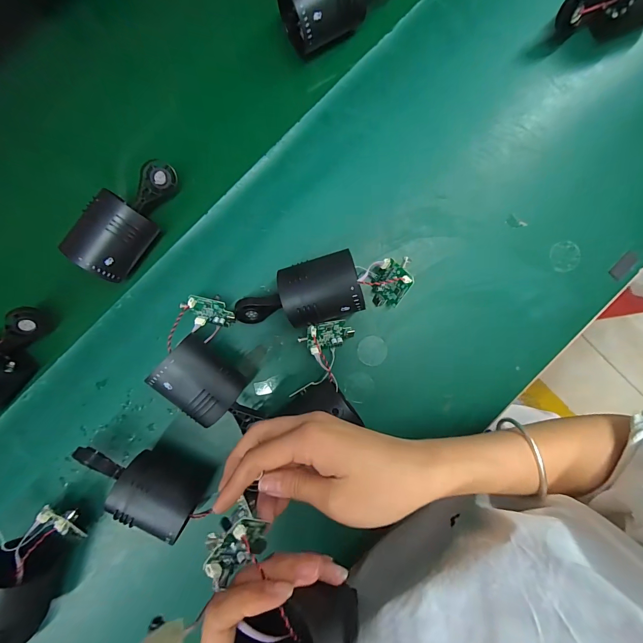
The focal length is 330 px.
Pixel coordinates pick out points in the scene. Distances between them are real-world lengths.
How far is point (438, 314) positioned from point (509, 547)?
195 mm

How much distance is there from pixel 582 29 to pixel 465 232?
0.243 metres

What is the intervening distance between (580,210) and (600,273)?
0.067m

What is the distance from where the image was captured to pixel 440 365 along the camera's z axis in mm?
329

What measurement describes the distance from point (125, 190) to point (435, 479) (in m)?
0.371

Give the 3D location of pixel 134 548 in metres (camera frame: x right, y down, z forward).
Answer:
(-0.197, 0.240, 0.352)

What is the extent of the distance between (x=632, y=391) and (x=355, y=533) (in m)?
1.235

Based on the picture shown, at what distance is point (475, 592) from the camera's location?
18.9 centimetres

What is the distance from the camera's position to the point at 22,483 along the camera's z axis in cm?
32.3

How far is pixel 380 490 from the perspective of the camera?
198 millimetres

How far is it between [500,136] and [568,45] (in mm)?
120

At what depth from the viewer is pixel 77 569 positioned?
326 millimetres

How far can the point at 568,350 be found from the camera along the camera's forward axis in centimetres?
111.7

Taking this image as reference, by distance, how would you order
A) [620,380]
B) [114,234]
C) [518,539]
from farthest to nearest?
[620,380]
[114,234]
[518,539]

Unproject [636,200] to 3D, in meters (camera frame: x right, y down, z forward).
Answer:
(0.323, -0.124, 0.341)

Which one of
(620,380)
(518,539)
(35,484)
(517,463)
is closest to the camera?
(518,539)

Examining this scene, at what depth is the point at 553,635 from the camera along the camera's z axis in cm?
15.5

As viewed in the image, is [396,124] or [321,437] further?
[396,124]

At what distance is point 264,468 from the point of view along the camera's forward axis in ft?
0.694

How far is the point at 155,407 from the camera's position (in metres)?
0.324

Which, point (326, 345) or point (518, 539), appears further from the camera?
point (326, 345)

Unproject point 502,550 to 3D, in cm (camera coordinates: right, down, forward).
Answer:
(10.5, 13.3, 19.3)
